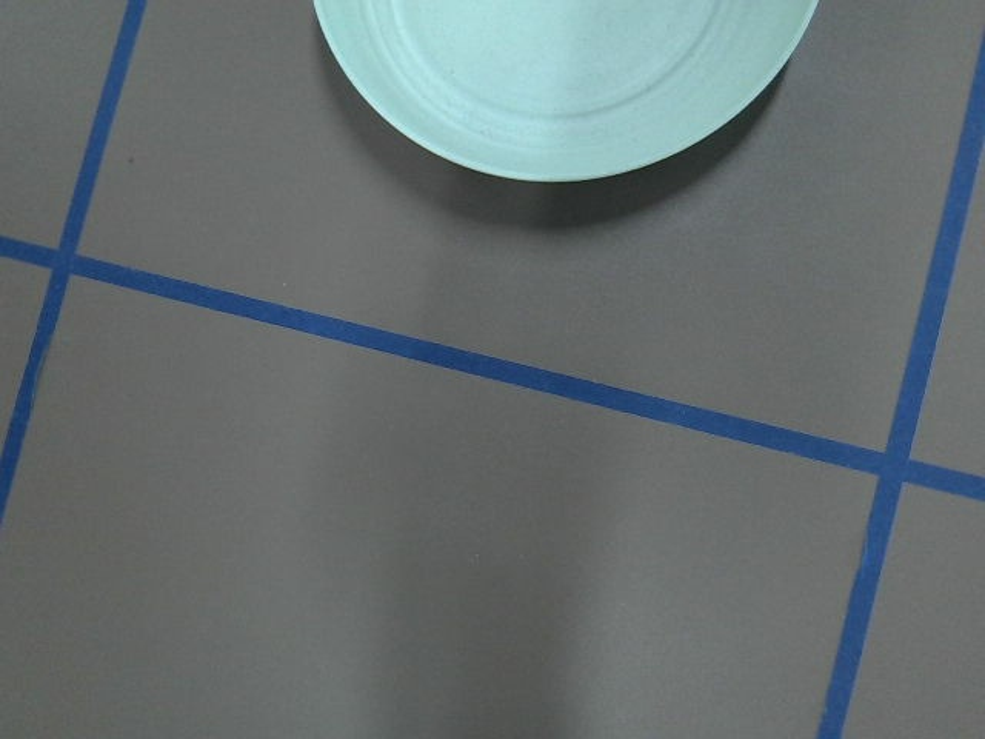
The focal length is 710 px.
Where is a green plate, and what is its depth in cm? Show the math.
Pixel: (570, 60)
Endpoints: (357, 91), (762, 91)
Apparent span = 762 - 357 = 405 px
Physical span ≈ 17.3 cm
Depth = focal length * physical span / apparent span = 710 * 17.3 / 405 = 30.3 cm
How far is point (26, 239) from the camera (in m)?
0.361
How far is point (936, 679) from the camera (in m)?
0.305
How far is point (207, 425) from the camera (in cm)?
34.6
